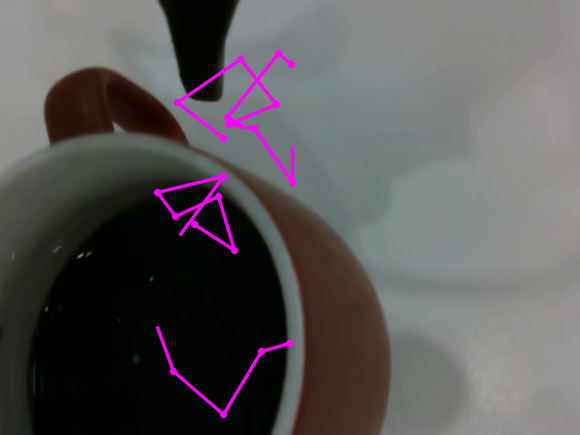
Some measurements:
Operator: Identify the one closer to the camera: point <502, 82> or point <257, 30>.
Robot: The nearer one is point <502, 82>.
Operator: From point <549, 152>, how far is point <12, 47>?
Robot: About 243 mm, straight-line.
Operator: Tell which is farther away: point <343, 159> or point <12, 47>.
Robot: Point <12, 47> is deeper.
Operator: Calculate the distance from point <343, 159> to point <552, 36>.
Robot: I'd say 85 mm.
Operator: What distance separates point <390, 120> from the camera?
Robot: Estimated at 205 mm.
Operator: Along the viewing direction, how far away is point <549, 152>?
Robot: The depth is 187 mm.
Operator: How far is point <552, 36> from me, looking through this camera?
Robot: That's 197 mm.
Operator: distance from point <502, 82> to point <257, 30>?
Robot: Approximately 100 mm.
